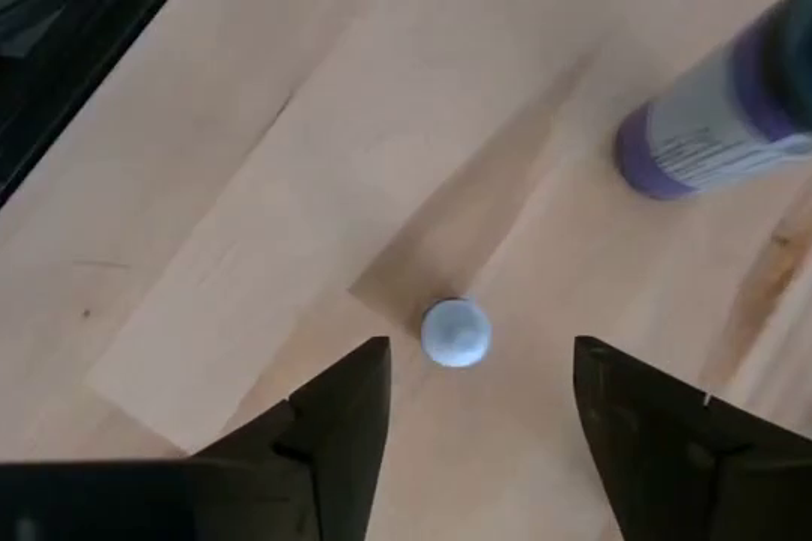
Query: 0.8cm: is the white cap near (454,331) wider than that?
Result: Yes.
Query: Which is farther from the spot the photo was taken from, the small bottle near (805,87) or the white cap near (454,331)?
Result: It's the white cap.
